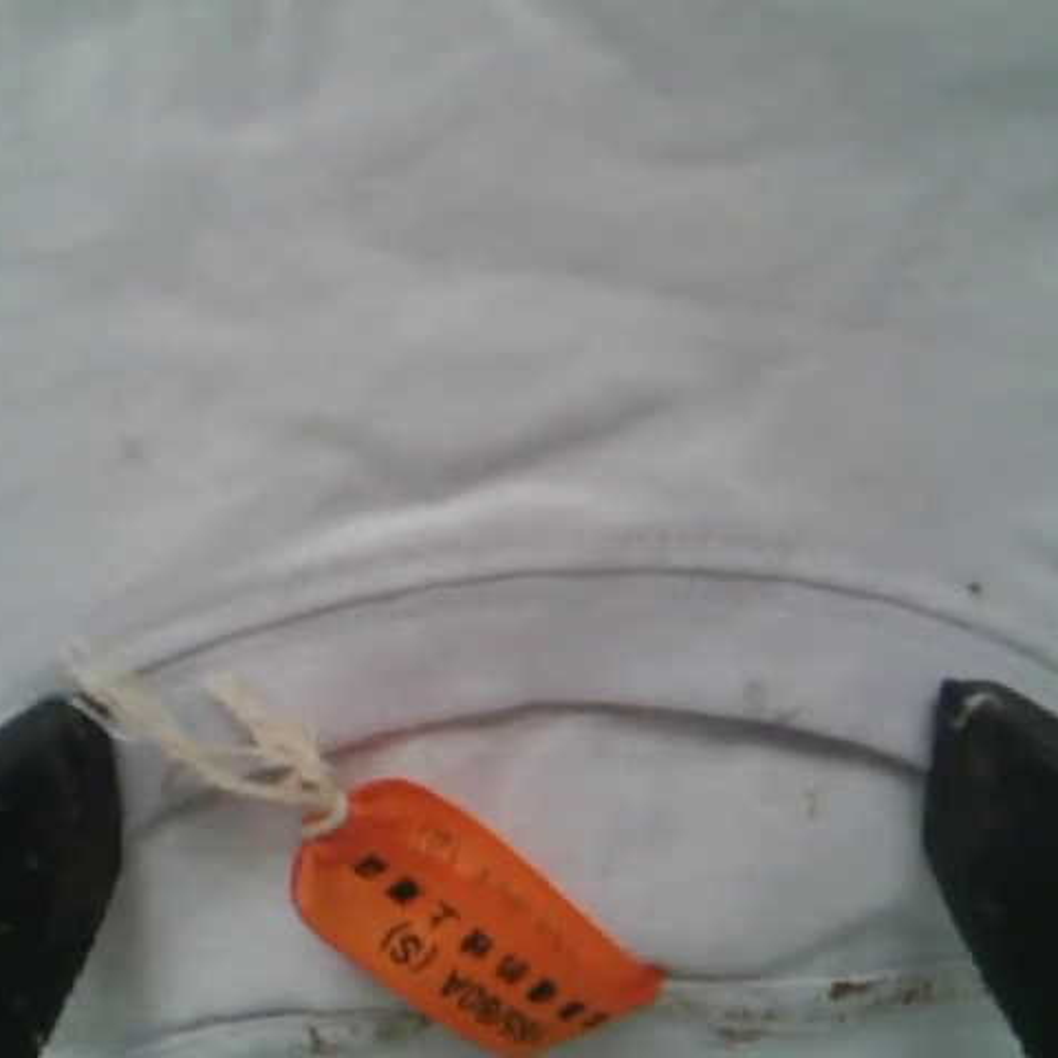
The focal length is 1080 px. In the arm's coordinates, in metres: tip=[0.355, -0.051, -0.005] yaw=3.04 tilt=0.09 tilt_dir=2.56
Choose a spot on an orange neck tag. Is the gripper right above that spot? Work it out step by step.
Orange neck tag: at (472, 926)
Spot straight below the gripper: (518, 727)
Gap right in the picture: about -0.007 m
Gap up in the picture: about -0.013 m
Picture right, in the arm's axes = (cos(yaw), sin(yaw)) = (cos(3.04), sin(3.04)) = (-0.995, 0.101)
Picture up, in the arm's axes = (-sin(yaw), cos(yaw)) = (-0.101, -0.995)
Move = gap right * picture right + gap up * picture up = -0.007 * (-0.995, 0.101) + (-0.013) * (-0.101, -0.995) = (0.008, 0.012) m
New position = tip + move = (0.355, -0.051) + (0.008, 0.012) = (0.363, -0.039) m
Length of the move = sqrt(0.008^2 + 0.012^2) = 0.014 m
Lined up (within 0.02 m)? 0.014 < 0.02, so yes
